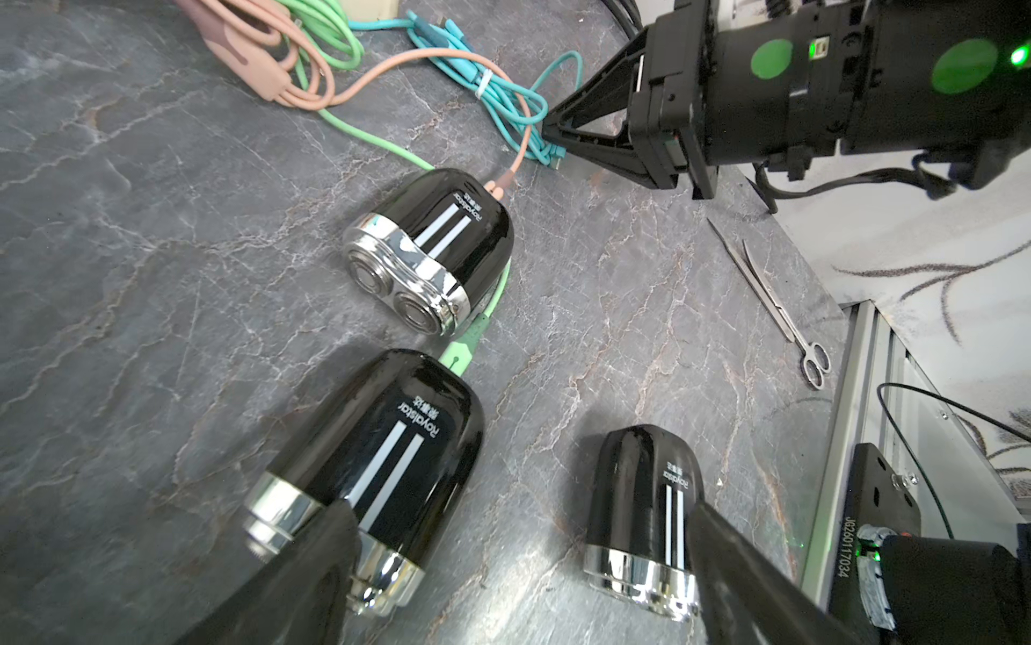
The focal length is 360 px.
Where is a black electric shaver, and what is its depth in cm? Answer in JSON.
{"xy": [427, 251], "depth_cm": 13.2}
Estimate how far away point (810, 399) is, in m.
0.294
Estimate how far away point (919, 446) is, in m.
0.344
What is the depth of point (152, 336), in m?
0.115
